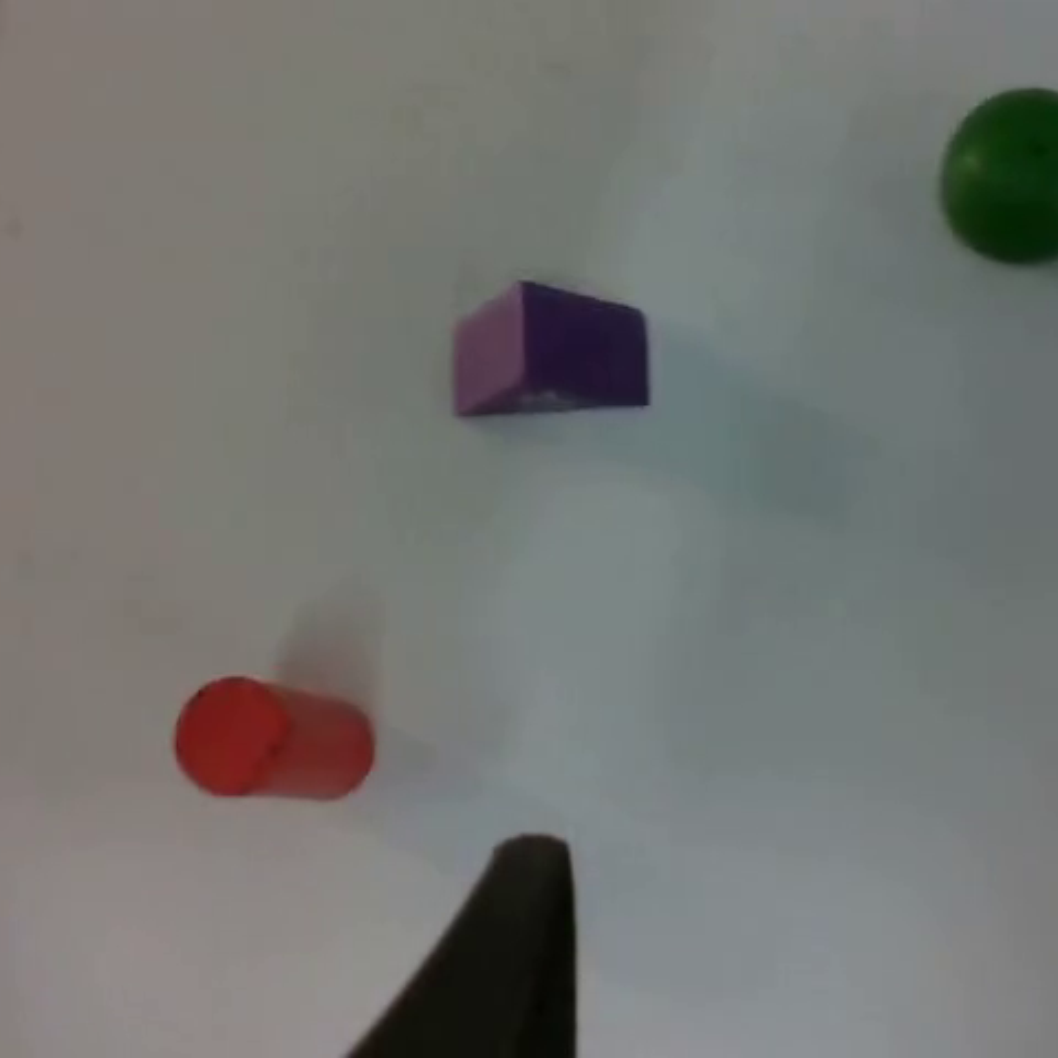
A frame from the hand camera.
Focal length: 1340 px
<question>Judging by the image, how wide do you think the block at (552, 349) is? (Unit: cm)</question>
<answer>That'd be about 3.5 centimeters.</answer>
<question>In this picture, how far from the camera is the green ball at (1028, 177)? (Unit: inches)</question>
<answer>I'd estimate 13.5 inches.</answer>
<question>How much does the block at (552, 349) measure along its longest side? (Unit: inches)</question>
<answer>Somewhere around 2.3 inches.</answer>
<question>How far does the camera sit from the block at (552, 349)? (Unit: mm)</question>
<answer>369 millimeters, roughly.</answer>
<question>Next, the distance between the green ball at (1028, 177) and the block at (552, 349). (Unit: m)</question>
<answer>About 0.131 meters.</answer>
